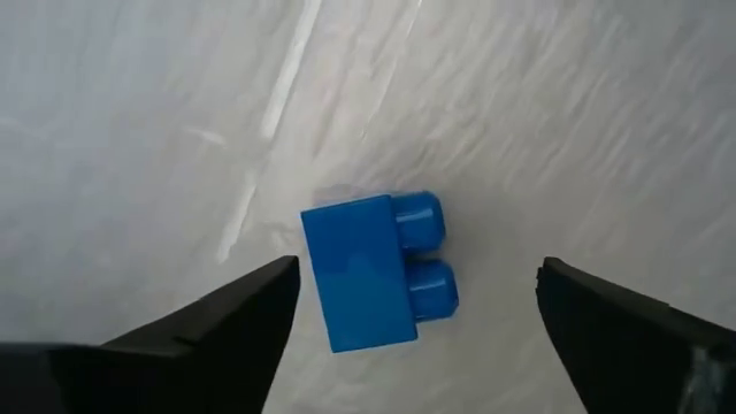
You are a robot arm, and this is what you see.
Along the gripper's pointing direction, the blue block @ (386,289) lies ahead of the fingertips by 3.9 centimeters.
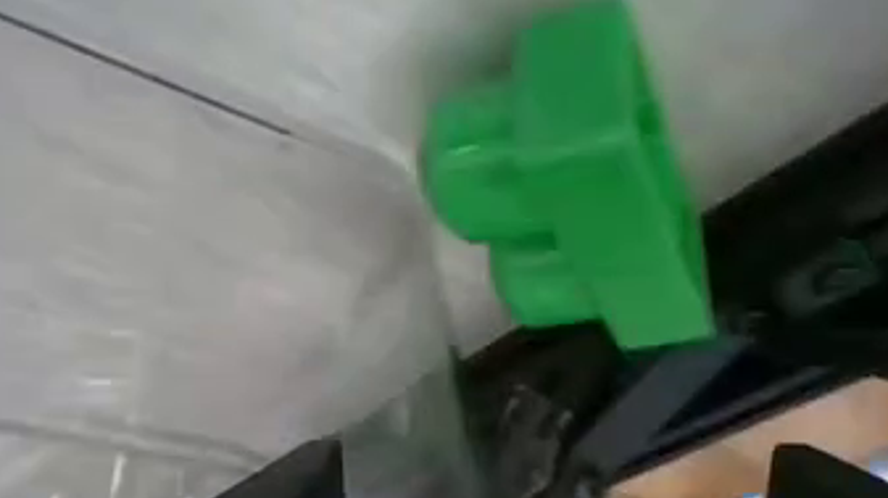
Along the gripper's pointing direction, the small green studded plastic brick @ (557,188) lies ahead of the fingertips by 3.9 centimeters.
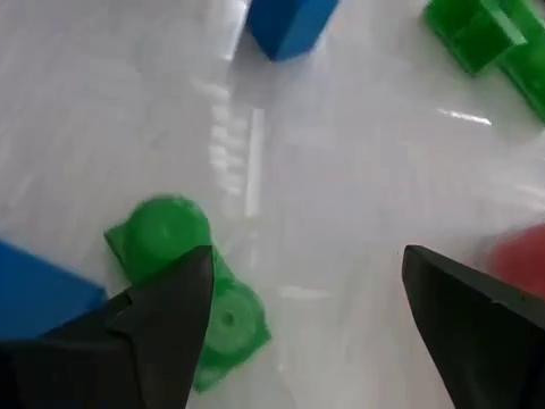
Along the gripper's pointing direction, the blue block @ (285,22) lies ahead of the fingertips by 10.8 centimeters.
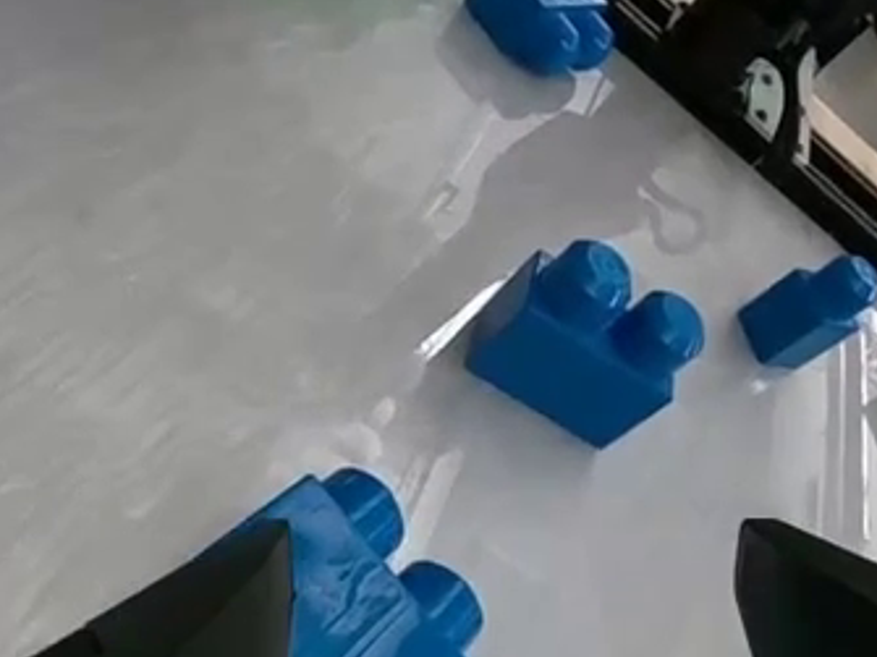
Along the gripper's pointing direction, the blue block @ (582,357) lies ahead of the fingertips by 17.8 centimeters.
